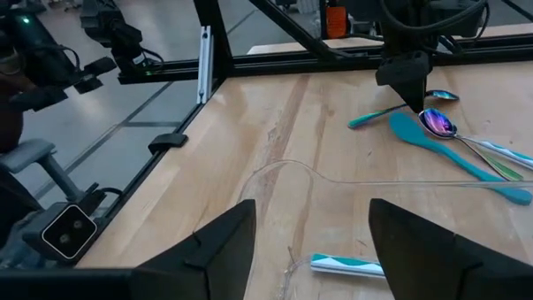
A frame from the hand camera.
Prompt: How big is the gap between the gripper tips and the teal handle at pixel column 519, row 196?
1: 11 inches
2: 5 inches
3: 2 inches
Response: 1

Prompt: To get my fingers lined up with the iridescent spoon at pixel column 435, row 120, which way and how far do I move sideways?
1: right 7 inches
2: left 7 inches
Response: 1

Prompt: How far ahead of the fingertips, along the approach axis, is the light blue spoon at pixel column 405, row 127?
1: 93 inches
2: 46 inches
3: 11 inches
4: 22 inches
Response: 3

Prompt: Teleop check — nudging the hand 5 inches forward, would it still be short of the iridescent spoon at pixel column 435, row 120?
1: Yes
2: No
Response: 1

Prompt: I need to line up with the light blue spoon at pixel column 405, row 127. How far sideways?
1: right 6 inches
2: left 6 inches
Response: 1

